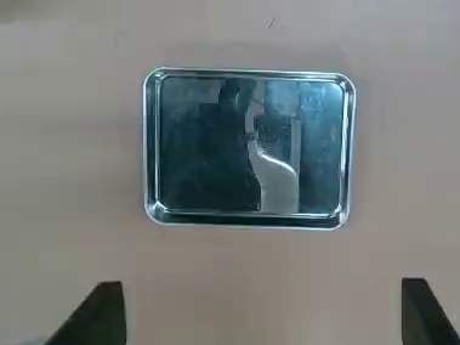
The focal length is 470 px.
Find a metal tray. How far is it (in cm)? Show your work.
Location: (249, 148)
Opposite edges: (144, 145), (351, 152)
Size in the image = sqrt((351 - 144)^2 + (152 - 145)^2) = 207 px
True size ≈ 26.8 cm
Depth = focal length * true size / size in the image = 470 * 26.8 / 207 = 60.9 cm
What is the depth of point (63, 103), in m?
0.60
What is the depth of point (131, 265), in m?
0.64
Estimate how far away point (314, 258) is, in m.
0.64
